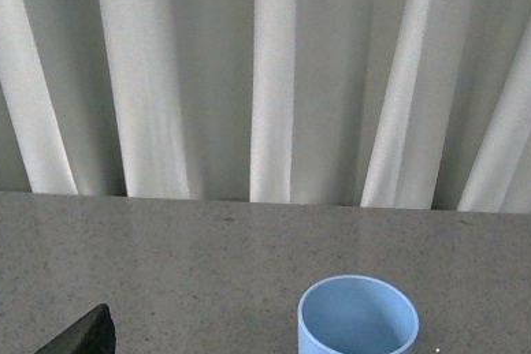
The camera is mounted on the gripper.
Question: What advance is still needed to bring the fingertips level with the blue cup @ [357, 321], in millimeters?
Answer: about 232 mm

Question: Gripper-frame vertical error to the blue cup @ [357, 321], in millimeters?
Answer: 205 mm down

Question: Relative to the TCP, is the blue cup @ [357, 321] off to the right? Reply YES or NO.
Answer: YES

